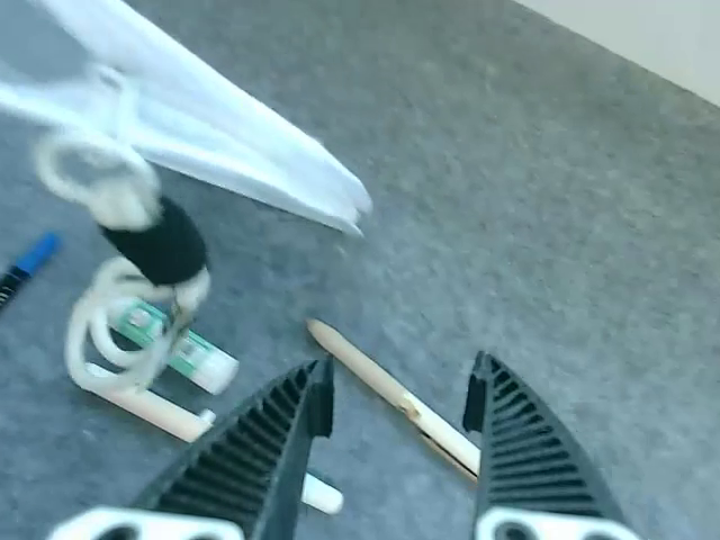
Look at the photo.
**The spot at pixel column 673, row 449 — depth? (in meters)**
about 0.274 m

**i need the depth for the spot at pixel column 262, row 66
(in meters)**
about 0.353 m

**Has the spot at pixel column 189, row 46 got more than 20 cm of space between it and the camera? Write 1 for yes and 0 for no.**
1

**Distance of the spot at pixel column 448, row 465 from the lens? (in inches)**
about 10.0 in

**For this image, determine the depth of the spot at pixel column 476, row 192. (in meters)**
about 0.330 m

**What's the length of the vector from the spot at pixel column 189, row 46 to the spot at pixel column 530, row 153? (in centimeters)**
about 24.7 cm

